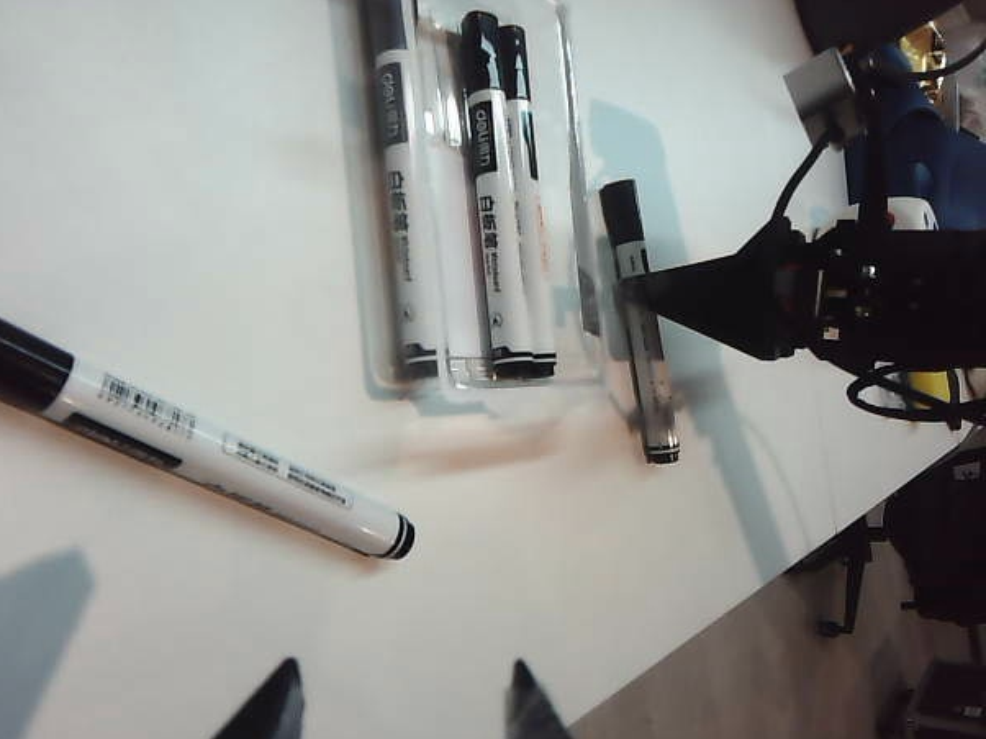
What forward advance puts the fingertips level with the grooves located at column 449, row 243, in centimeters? Approximately 18.9 centimeters.
